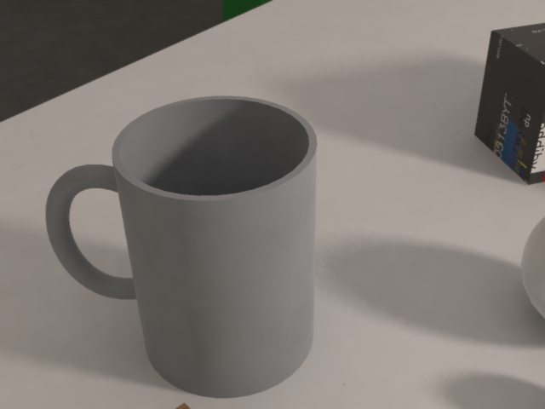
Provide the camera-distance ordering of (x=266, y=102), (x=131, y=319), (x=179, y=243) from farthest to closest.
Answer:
1. (x=131, y=319)
2. (x=266, y=102)
3. (x=179, y=243)

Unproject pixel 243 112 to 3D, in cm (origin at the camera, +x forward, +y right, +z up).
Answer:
(30.9, -1.2, 3.9)

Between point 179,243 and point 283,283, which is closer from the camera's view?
point 179,243

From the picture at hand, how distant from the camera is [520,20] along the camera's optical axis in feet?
2.12

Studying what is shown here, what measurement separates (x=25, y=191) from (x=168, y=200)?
0.721ft

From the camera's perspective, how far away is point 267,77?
1.836 feet

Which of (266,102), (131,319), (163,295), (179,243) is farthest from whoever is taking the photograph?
(131,319)

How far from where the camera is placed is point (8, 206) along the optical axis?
0.42m

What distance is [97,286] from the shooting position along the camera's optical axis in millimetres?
321

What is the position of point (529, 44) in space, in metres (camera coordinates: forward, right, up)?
(0.417, 0.149, 0.093)

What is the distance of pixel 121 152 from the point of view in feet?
0.91

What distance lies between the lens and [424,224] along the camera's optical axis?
401 mm

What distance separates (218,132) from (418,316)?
0.423ft

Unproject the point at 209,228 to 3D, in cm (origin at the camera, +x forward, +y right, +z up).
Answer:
(25.2, -2.2, -0.9)

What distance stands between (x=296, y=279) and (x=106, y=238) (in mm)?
151

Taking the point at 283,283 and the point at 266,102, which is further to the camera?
the point at 266,102

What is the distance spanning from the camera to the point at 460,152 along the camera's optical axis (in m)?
0.46

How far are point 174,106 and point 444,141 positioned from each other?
231 mm

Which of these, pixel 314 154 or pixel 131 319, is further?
pixel 131 319

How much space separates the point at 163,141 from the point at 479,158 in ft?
0.76

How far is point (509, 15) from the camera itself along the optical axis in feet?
2.15

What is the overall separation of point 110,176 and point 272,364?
0.10 meters

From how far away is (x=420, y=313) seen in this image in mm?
344
